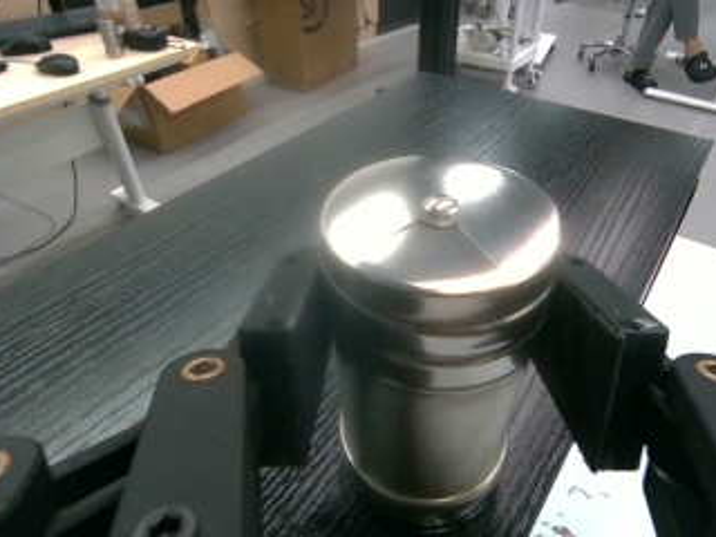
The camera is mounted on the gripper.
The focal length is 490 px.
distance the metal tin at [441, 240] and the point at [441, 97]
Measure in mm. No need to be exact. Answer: The distance is about 281 mm.
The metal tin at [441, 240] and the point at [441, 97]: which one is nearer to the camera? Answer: Closer: the metal tin at [441, 240]
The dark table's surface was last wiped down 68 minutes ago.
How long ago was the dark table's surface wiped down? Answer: 68 minutes ago
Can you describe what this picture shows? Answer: A black two-fingered gripper is around a shiny metal canister on a dark wood-grain table, with a desk, cardboard boxes and part of a seated person in the background.
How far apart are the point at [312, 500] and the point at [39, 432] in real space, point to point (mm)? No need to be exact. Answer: Just about 82 mm.
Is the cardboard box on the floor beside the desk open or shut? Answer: The box has its flap open.
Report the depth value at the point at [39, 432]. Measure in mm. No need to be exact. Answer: Its depth is about 141 mm.
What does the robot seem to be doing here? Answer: Grasping a metal canister
